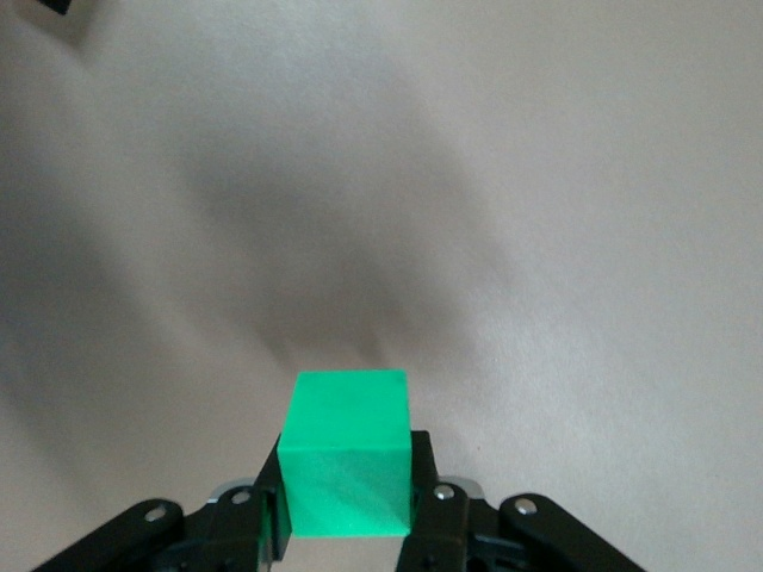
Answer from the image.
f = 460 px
Q1. For a 1 centimeter opening, is the green cube at (346, 437) narrow enough?
A1. No.

Q2. From the image, estimate how long the green cube at (346, 437) really is. Give it in cm.
A2. ~4.9 centimeters.

